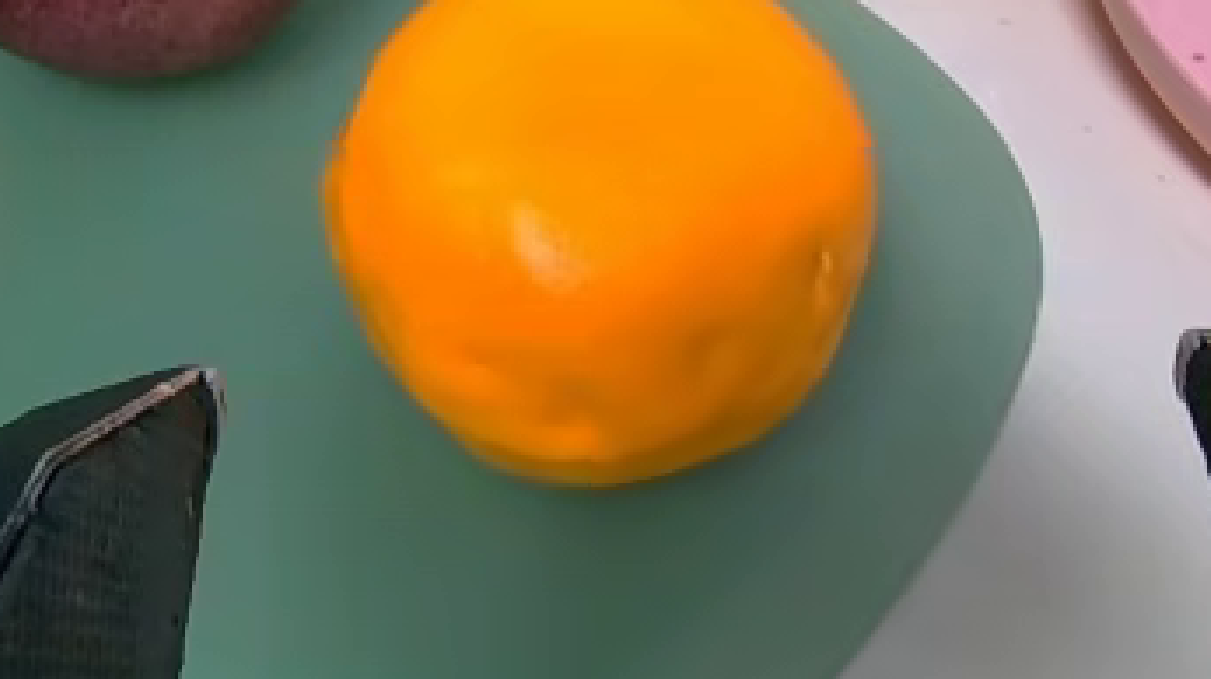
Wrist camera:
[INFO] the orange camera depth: 16.2 centimeters.
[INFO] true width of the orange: 7.1 centimeters.
